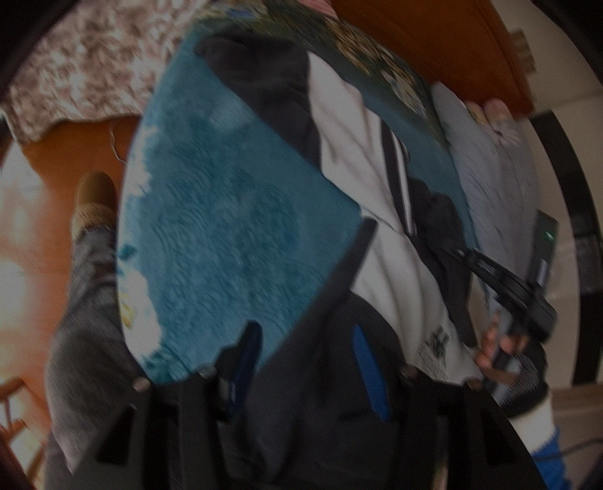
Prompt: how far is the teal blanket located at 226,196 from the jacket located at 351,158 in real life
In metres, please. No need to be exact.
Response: 0.14

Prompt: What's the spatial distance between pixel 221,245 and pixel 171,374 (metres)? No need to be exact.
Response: 0.10

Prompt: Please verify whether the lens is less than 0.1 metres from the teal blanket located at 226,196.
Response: Nope.

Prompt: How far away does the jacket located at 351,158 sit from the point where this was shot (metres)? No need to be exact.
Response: 0.23

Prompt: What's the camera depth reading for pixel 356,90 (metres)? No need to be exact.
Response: 0.24

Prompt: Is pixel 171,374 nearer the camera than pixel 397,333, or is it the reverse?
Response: pixel 171,374

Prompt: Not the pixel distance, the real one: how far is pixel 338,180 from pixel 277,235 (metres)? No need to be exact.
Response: 0.09

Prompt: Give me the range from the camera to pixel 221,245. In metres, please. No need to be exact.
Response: 0.17

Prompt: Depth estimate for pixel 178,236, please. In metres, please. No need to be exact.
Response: 0.15

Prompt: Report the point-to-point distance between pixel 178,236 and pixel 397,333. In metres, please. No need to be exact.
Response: 0.21

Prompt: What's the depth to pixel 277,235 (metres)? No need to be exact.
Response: 0.19

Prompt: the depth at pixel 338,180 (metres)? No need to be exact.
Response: 0.22

